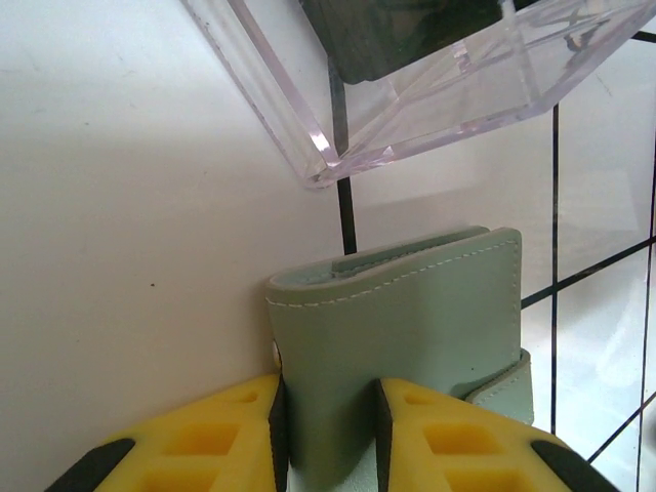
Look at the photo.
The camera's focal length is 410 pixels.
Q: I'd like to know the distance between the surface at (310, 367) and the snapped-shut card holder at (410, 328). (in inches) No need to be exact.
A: 1 inch.
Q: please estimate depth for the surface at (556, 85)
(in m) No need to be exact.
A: 0.06 meters.
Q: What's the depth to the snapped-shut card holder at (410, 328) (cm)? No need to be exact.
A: 9 centimeters.
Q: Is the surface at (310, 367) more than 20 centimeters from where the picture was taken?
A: No.
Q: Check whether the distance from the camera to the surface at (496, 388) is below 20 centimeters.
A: Yes.
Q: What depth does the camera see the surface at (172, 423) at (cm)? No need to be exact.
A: 7 centimeters.
